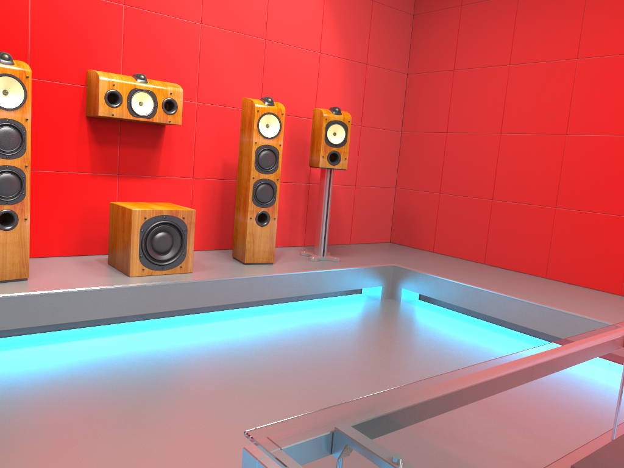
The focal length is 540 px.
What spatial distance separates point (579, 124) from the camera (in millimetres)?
3600

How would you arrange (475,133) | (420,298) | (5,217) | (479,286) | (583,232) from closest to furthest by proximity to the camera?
(5,217)
(479,286)
(583,232)
(420,298)
(475,133)

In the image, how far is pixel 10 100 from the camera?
8.01 feet

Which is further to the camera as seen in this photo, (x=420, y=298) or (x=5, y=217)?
(x=420, y=298)

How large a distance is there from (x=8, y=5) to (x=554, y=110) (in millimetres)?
3400

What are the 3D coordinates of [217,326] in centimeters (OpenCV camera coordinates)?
(-51, 50, 295)

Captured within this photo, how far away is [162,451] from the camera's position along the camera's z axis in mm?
1684

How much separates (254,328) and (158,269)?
0.61m

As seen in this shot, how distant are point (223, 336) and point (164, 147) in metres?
1.38

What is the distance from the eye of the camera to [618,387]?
0.67 m

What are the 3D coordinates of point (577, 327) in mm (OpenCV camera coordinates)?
(1396, 492, 2843)

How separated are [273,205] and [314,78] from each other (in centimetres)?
126

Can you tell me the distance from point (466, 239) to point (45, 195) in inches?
119

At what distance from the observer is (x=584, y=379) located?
68 centimetres

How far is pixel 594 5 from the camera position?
351 centimetres

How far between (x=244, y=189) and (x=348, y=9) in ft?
6.01

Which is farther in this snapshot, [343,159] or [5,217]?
[343,159]

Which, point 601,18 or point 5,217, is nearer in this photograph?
point 5,217

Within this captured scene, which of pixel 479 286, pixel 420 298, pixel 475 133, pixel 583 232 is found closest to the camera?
pixel 479 286

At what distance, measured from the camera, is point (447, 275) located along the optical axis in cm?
361

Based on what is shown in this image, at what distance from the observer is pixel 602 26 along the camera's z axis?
3.47 m

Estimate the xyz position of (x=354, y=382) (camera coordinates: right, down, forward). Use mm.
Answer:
(183, 645, 2338)

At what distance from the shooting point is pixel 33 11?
2905mm
